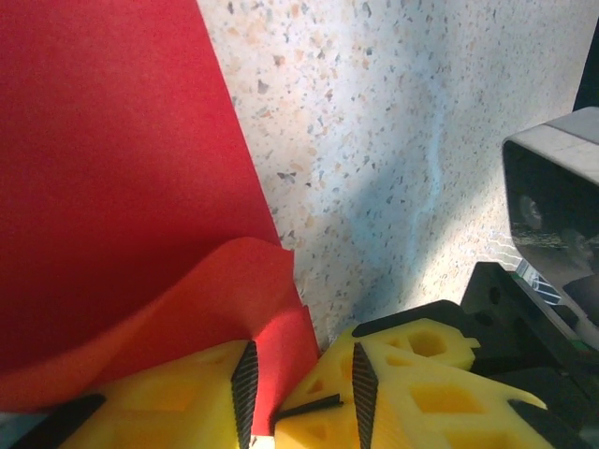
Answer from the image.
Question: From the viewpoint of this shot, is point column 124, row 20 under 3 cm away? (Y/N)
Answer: N

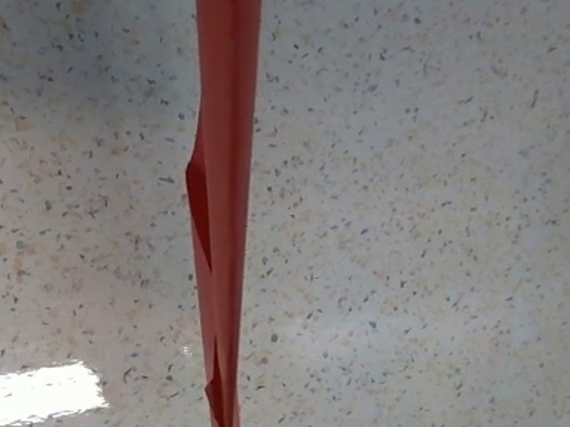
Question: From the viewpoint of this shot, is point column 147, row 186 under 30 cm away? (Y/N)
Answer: Y

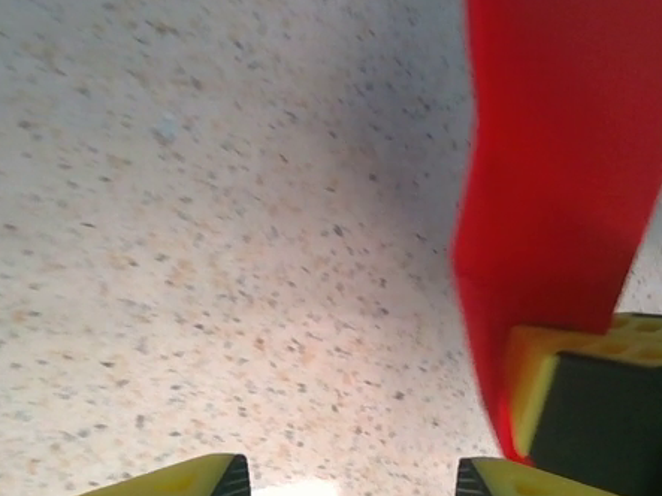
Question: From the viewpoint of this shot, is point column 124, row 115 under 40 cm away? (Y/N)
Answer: Y

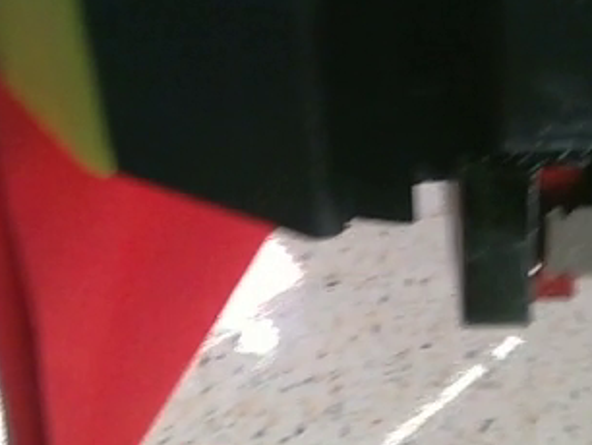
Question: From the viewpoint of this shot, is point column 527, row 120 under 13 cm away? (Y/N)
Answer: Y

